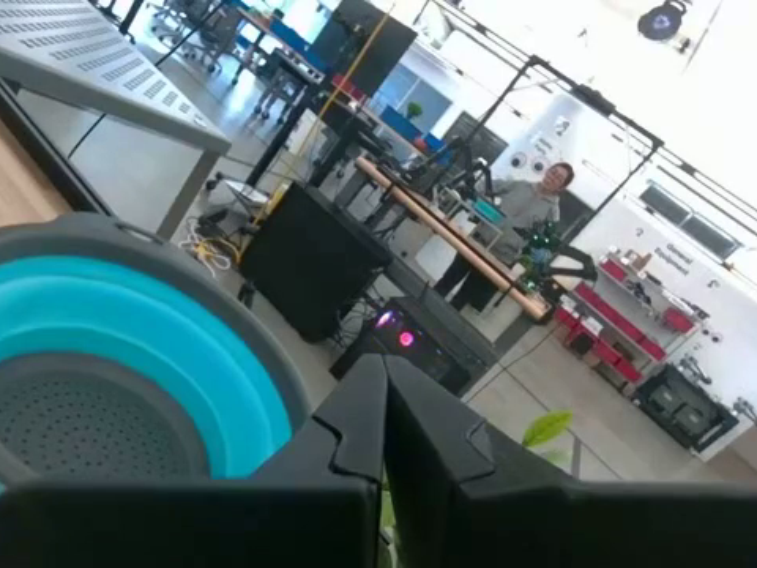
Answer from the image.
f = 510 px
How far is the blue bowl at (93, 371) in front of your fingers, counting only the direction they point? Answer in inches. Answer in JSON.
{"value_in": 6.9}

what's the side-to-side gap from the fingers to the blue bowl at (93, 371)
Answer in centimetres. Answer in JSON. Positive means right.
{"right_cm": -16.3}

